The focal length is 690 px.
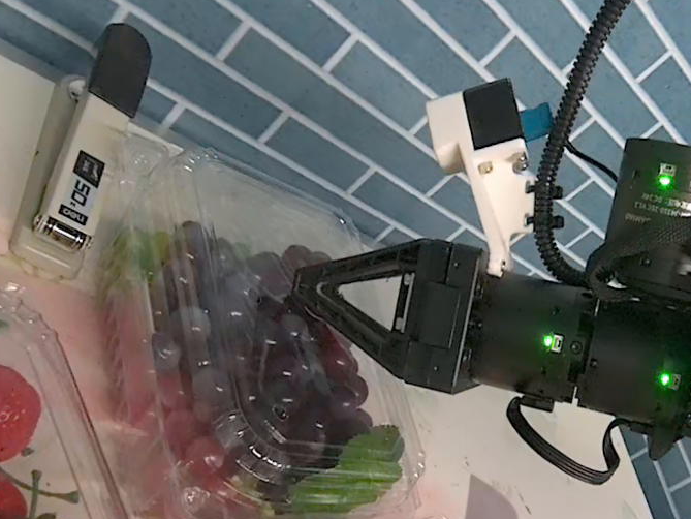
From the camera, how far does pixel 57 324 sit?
1.277 feet

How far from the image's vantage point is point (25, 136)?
453mm

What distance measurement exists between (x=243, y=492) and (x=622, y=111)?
467 mm

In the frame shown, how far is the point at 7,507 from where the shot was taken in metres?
0.260

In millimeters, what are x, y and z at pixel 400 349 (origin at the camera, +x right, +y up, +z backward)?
(26, -38, -305)

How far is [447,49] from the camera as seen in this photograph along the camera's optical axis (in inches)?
21.51

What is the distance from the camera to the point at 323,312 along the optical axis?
33.4 centimetres

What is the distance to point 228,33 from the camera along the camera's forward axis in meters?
0.522

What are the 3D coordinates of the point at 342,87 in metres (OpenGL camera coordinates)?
(0.005, 0.118, -0.565)

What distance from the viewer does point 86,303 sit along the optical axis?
409 mm

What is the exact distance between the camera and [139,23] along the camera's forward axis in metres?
0.509

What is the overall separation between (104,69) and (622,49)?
0.376 metres

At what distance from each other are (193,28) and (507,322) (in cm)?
32.0

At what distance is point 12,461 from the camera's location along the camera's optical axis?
27.4 cm

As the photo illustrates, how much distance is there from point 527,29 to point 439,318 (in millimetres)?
323

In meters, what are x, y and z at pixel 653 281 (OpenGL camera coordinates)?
(0.127, -0.008, -0.267)
